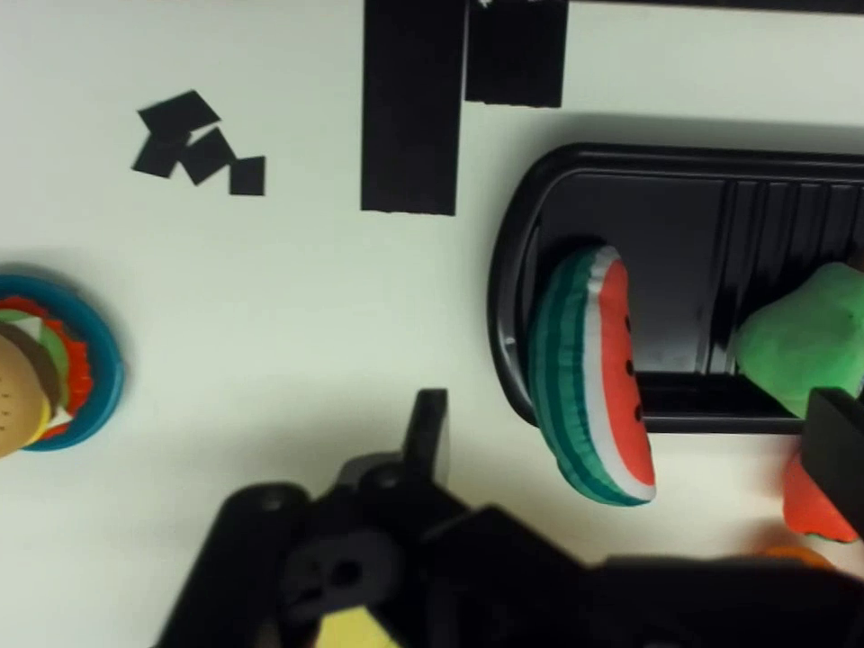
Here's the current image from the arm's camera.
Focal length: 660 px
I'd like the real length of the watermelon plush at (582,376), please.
12.3 centimetres
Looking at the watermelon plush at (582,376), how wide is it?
5.1 centimetres
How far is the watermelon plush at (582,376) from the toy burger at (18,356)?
26.1 centimetres
